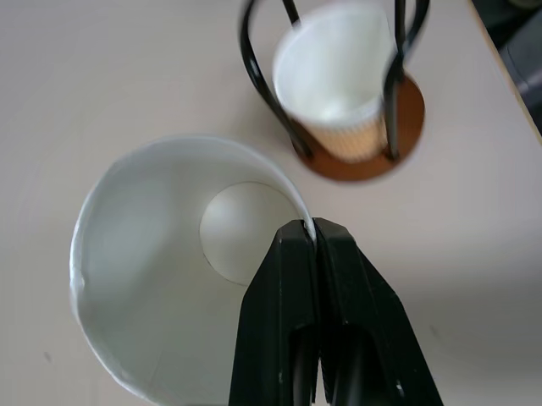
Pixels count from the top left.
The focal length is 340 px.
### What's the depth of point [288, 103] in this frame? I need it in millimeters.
199 millimeters or so.

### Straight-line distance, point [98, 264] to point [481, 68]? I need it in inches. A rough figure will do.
Roughly 11 inches.

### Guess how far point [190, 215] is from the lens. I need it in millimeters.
I'd say 152 millimeters.

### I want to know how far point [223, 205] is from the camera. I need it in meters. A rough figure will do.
0.16 meters, roughly.

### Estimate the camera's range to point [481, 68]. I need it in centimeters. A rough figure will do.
The depth is 25 centimeters.

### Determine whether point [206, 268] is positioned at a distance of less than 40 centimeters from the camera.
yes

